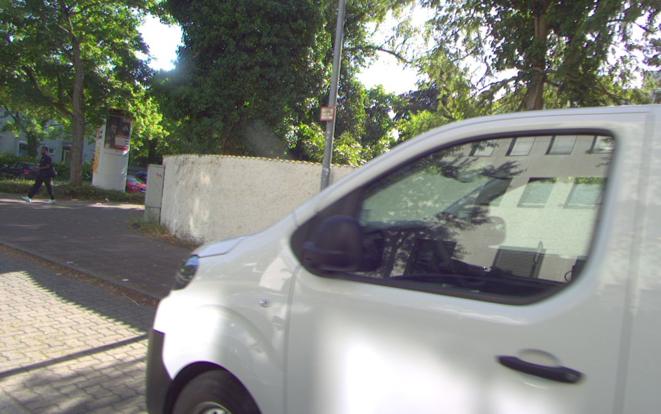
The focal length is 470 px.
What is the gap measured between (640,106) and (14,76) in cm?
2052

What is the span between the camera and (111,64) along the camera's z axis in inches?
888

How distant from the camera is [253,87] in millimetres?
13380

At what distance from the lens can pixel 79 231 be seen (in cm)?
985

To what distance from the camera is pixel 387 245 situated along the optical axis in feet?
5.68

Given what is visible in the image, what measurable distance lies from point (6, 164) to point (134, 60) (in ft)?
82.2

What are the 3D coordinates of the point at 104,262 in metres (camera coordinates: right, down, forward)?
(-3.32, 0.79, 7.31)

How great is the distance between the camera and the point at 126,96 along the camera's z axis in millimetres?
19482

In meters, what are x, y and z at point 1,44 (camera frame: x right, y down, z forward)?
(-11.51, -5.52, 17.80)

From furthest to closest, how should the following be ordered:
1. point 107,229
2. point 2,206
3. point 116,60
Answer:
point 116,60 → point 2,206 → point 107,229

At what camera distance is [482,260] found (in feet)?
5.60

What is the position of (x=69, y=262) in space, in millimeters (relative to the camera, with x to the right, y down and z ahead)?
(-3692, 764, 7084)

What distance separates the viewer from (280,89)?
12.0 metres

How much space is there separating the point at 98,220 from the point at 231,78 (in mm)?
4721

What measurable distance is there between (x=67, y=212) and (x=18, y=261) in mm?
6693

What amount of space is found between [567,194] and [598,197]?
3.5 inches

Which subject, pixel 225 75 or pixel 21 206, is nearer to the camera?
pixel 225 75

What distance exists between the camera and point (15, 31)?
68.1ft

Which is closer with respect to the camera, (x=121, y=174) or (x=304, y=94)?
(x=304, y=94)

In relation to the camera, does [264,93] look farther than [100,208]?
No

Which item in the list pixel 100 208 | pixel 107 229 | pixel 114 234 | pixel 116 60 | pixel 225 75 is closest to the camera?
pixel 114 234

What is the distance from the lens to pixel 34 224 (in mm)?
10329

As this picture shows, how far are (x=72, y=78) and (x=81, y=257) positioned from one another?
49.6 feet
